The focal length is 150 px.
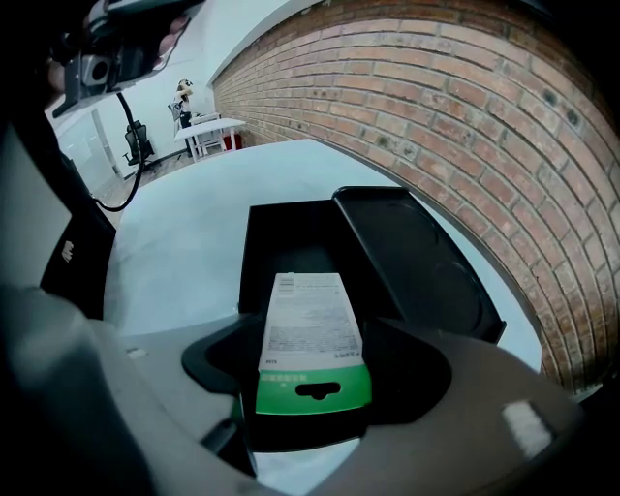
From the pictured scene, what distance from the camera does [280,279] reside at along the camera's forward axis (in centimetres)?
12.6

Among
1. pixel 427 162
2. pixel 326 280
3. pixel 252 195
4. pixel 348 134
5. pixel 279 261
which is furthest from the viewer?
pixel 348 134

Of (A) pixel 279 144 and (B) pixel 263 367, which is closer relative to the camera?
(B) pixel 263 367

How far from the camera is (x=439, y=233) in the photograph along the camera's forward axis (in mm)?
157

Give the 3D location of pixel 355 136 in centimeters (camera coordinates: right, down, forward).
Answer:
(16.1, -41.3, 47.2)

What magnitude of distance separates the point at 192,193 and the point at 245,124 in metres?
1.54

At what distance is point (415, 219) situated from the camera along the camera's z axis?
0.17 metres

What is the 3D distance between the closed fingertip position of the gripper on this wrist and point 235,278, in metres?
0.11

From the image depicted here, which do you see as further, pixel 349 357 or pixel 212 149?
pixel 212 149

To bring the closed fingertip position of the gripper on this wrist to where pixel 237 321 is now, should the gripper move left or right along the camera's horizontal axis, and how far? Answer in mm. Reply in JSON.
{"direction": "left", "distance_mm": 34}

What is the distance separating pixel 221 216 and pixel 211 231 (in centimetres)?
3.6

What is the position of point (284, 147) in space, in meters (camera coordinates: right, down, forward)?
(-0.107, -0.362, 0.484)

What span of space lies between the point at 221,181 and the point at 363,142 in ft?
1.62

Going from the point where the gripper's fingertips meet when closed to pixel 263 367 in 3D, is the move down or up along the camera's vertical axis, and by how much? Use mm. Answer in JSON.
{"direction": "down", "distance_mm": 18}

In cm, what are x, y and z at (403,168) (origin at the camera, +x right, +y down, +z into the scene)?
(29.3, -24.6, 39.6)

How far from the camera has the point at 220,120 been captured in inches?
43.89

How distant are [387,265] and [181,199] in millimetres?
414

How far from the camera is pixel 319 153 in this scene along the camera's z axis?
465 millimetres

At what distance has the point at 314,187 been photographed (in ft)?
1.04

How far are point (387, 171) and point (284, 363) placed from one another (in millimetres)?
556

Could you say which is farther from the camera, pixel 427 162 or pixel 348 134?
pixel 348 134

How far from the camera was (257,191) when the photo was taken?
292mm

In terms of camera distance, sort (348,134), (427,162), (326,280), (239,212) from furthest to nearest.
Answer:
(348,134)
(427,162)
(239,212)
(326,280)

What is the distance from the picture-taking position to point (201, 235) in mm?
207

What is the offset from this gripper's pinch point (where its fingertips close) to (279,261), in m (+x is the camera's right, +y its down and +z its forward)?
(-0.038, -0.030, 0.088)

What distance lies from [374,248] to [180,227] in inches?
12.40

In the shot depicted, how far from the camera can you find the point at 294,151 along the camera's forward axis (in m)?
0.46
